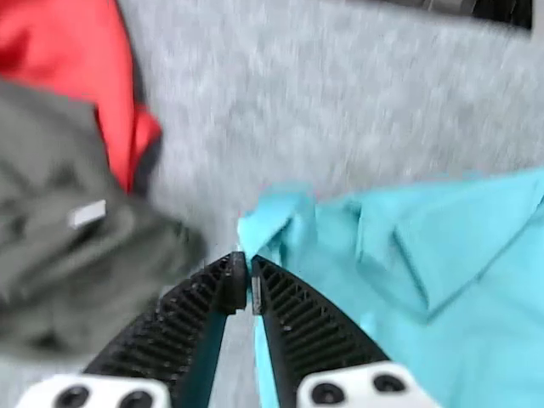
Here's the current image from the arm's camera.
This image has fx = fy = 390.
Is it more than 10 cm from the camera to the surface at [340, 177]?
1) Yes
2) No
=> 1
Please report the distance between the lens and the surface at [356, 353].
1) 14.8 cm
2) 8.5 cm
=> 2
Identify the one closer to the camera: the surface at [339, 357] or the surface at [371, 77].
1) the surface at [371, 77]
2) the surface at [339, 357]
=> 2
which one closer to camera, the surface at [257, 268] or the surface at [367, 375]?
1) the surface at [257, 268]
2) the surface at [367, 375]
=> 2
Measure the straight-line distance from the surface at [371, 77] to the surface at [339, 357].
1) 40.2 cm
2) 20.1 cm
=> 2
